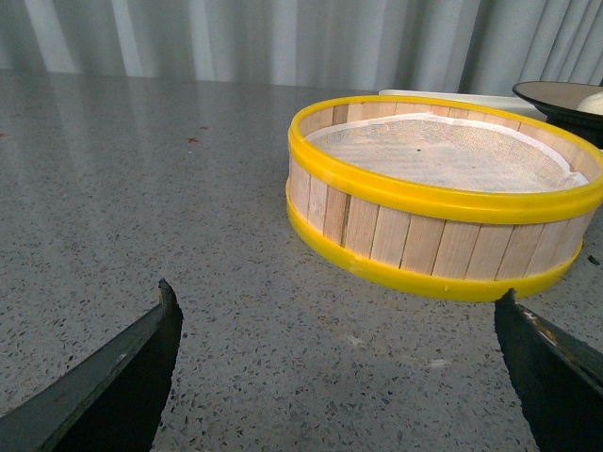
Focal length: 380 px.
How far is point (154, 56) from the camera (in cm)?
71.2
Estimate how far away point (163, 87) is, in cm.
68.2
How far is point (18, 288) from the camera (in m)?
0.208
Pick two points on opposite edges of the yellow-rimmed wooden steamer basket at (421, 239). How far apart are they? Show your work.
True span ≈ 18.1 cm
Edges: (289, 177), (589, 220)
Span in the image = √((589 - 289)² + (220 - 177)²) = 303 px
